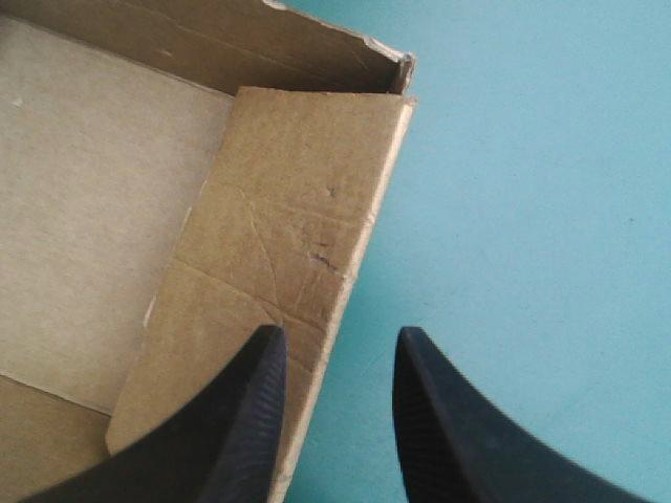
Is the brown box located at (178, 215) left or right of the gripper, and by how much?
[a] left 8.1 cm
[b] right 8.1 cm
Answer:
a
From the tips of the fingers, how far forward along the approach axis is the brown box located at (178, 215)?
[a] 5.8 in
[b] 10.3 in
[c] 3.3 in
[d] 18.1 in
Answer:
a
